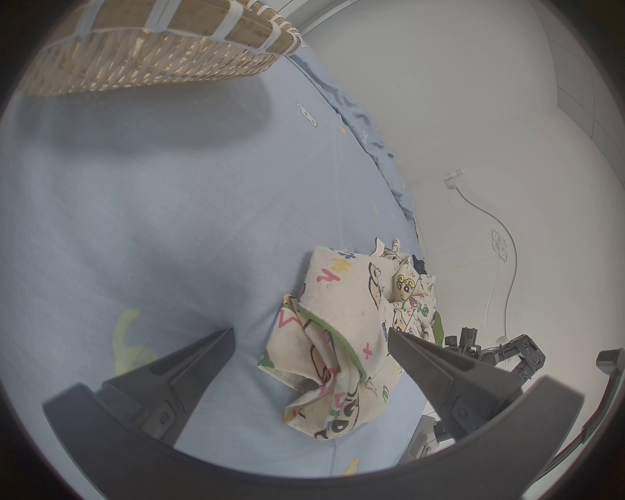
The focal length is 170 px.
Q1. Which would the camera see as farther away: the spot at <390, 156> or the spot at <450, 191>?
A1. spot at <450, 191>

Q2. Pick the nearer of the spot at <193, 202> and the spot at <456, 216>.
A2. spot at <193, 202>

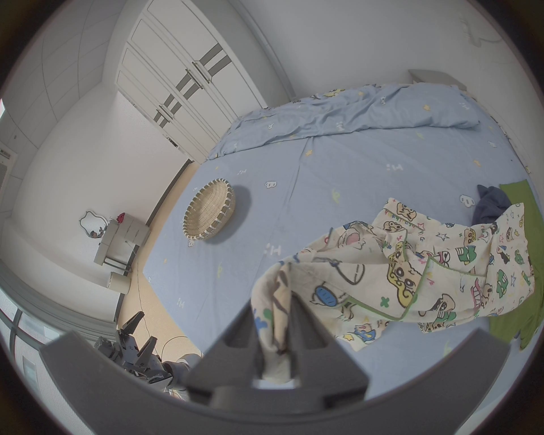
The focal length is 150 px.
Q3. Which would the camera see as farther away: the spot at <248, 226> or the spot at <342, 174>?
A3. spot at <248, 226>

Q4. Pick the nearer of the spot at <145, 234> and the spot at <240, 233>.
A4. spot at <240, 233>

